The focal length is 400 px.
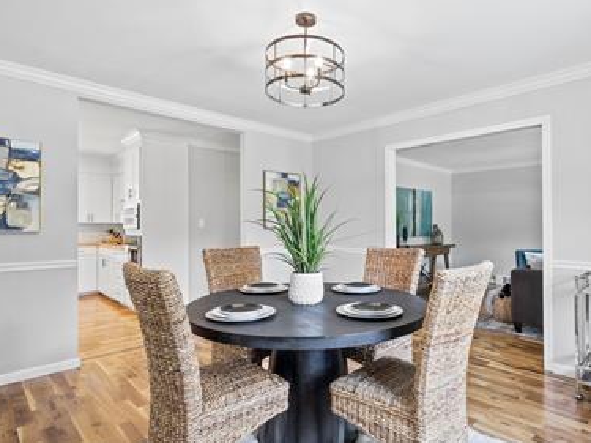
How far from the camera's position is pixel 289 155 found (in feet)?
17.0

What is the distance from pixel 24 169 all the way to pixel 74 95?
0.74 m

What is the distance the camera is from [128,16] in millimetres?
2489

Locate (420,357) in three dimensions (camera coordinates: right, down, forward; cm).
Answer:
(48, 51, 146)

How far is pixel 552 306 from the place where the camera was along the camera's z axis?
3.02 metres

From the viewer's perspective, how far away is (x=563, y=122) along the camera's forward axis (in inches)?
119

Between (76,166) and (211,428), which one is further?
(76,166)

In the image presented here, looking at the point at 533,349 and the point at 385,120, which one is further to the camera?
the point at 385,120

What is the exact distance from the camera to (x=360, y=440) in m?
2.11

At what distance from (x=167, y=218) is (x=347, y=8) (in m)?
4.26

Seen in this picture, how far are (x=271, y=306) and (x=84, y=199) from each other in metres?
6.23

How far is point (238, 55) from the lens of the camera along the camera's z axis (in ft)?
9.74

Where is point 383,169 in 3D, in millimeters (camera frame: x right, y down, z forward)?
(1024, -583, 4470)

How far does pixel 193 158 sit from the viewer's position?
593 cm

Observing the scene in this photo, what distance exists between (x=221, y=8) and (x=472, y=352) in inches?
132

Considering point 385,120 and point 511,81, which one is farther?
point 385,120

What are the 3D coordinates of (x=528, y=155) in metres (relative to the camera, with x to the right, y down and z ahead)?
(4.18, -1.17, 6.76)

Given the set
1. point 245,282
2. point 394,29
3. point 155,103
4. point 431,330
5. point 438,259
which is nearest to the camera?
point 431,330

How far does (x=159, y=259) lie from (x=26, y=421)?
3251 millimetres

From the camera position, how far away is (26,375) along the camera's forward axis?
129 inches

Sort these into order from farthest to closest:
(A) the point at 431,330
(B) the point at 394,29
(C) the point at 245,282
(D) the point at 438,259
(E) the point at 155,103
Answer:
(D) the point at 438,259 → (E) the point at 155,103 → (C) the point at 245,282 → (B) the point at 394,29 → (A) the point at 431,330

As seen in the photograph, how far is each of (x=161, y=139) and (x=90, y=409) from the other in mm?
3849

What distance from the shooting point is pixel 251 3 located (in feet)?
7.47
